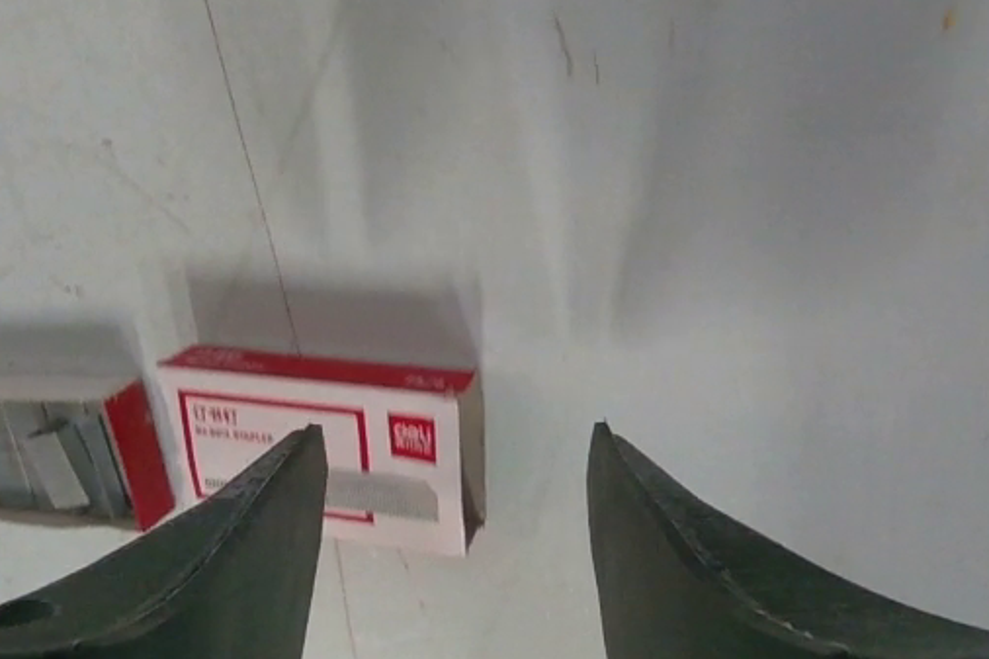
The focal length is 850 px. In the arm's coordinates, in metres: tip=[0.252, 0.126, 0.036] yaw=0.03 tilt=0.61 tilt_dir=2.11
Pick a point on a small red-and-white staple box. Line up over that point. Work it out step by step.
Small red-and-white staple box: at (401, 413)
Spot straight below the gripper: (486, 405)
Offset right in the image ≈ -0.015 m
Offset up in the image ≈ -0.002 m
Image right, in the arm's axes = (cos(yaw), sin(yaw)) = (cos(0.03), sin(0.03)) = (1.000, 0.030)
Image up, in the arm's axes = (-sin(yaw), cos(yaw)) = (-0.030, 1.000)
Move = offset right × image right + offset up × image up = -0.015 × (1.000, 0.030) + (-0.002) × (-0.030, 1.000) = (-0.015, -0.002) m
Goal = tip + move = (0.252, 0.126) + (-0.015, -0.002) = (0.237, 0.124) m
Distance to move = √((-0.015)² + (-0.002)²) = 0.015 m
Already lined up (within 0.02 m)? 0.015 < 0.02, so yes
